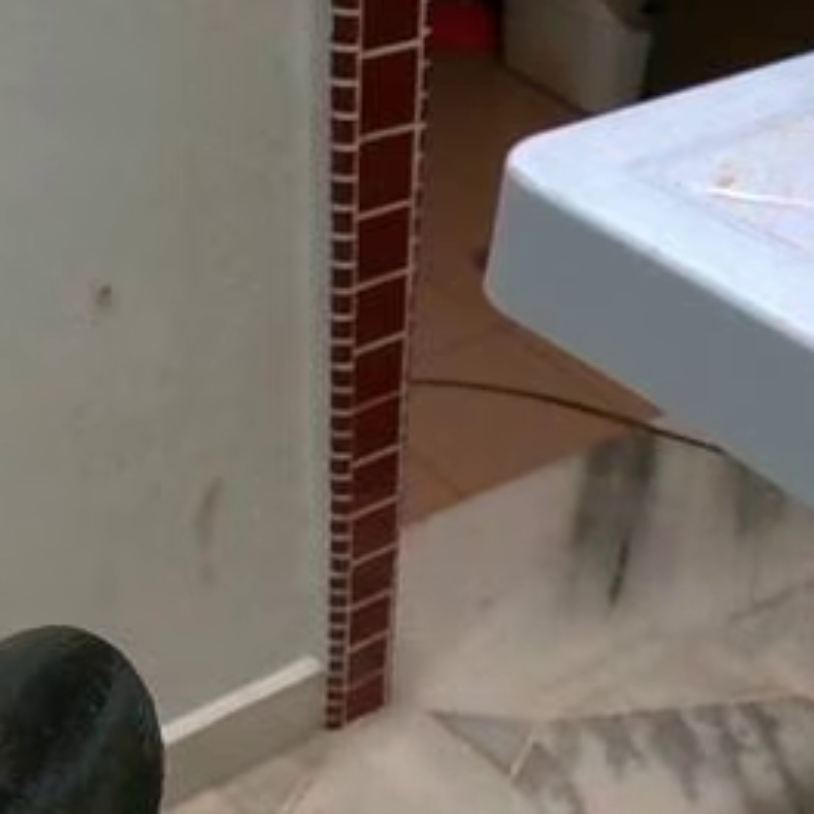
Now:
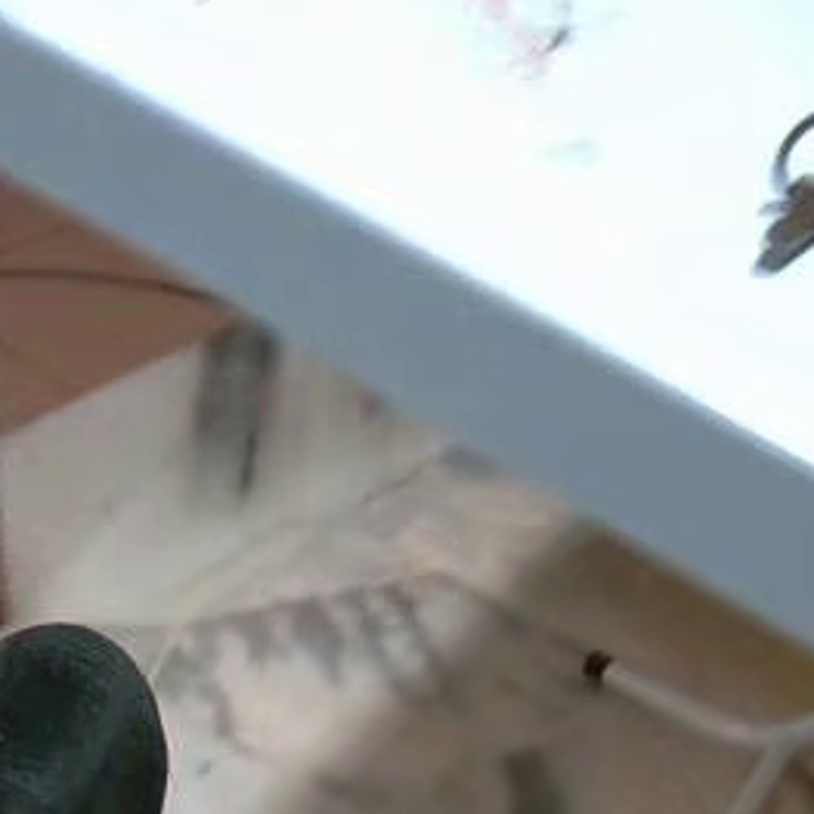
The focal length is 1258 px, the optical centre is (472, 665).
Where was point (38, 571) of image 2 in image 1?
[418, 659]
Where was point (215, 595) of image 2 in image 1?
[579, 697]
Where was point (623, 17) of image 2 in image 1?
out of view
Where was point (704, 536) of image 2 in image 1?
out of view
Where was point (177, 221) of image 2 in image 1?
[695, 378]
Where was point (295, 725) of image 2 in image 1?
out of view
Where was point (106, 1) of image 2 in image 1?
[643, 181]
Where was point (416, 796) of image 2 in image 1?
out of view
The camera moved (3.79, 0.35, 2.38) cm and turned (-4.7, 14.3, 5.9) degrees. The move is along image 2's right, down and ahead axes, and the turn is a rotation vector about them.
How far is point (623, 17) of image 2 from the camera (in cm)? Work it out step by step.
Same point in image 1: out of view, so can't triangulate
Depth ≈ 38.0 cm
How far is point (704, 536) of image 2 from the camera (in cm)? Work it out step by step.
Same point in image 1: out of view, so can't triangulate
Depth ≈ 26.8 cm
